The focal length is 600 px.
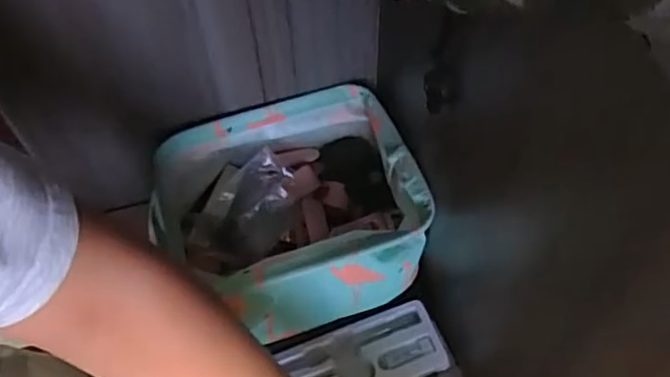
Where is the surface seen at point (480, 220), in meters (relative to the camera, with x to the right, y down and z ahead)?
(0.120, 0.027, 0.489)

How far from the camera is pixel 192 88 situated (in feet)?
1.65

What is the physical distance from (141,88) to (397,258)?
24.9 cm

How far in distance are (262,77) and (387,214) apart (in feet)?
0.54

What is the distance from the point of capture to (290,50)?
50.5 centimetres

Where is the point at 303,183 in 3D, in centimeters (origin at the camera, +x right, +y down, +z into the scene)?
(-2.8, -0.4, 53.8)

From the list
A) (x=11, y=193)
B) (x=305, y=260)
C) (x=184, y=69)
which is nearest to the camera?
(x=11, y=193)

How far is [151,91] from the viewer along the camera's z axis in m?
0.49

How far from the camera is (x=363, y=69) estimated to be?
52.9 centimetres

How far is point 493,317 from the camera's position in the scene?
493mm

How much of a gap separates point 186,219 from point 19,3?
0.654ft

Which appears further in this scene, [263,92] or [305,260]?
[263,92]

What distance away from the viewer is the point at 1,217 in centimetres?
22.8

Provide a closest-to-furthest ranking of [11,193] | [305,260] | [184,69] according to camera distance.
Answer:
[11,193], [305,260], [184,69]

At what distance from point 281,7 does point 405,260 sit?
22.6 cm

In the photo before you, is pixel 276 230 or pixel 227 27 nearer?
pixel 227 27

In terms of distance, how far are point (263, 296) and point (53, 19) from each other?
248 mm

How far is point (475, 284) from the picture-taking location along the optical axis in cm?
50.7

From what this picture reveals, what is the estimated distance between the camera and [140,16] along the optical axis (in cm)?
44.2

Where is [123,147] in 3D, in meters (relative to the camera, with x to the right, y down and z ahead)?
(-0.177, -0.035, 0.501)

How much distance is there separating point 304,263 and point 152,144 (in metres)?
0.18

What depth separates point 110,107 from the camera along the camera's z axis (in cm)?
48.2

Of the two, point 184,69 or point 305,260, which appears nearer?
point 305,260
